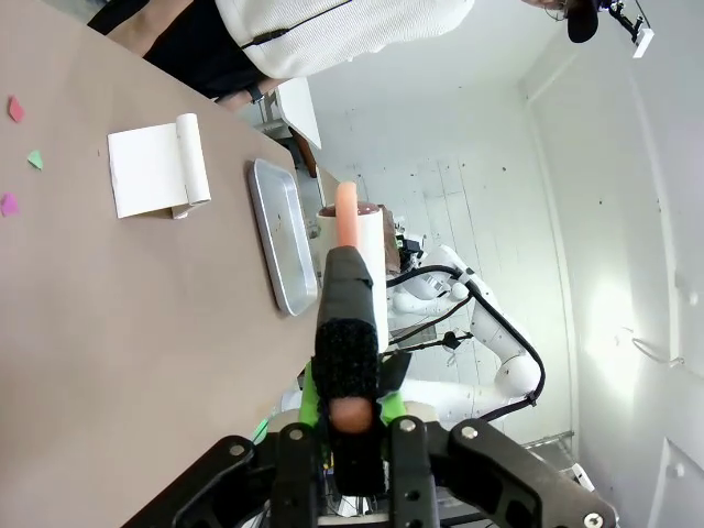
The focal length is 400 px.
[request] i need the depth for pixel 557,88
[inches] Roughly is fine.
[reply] 127
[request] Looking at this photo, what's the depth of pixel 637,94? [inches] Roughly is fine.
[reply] 82
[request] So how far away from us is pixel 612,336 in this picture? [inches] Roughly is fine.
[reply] 122
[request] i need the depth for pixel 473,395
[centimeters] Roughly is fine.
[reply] 105
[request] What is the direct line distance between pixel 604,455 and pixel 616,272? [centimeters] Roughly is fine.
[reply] 188
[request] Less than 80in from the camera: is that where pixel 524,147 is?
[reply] No
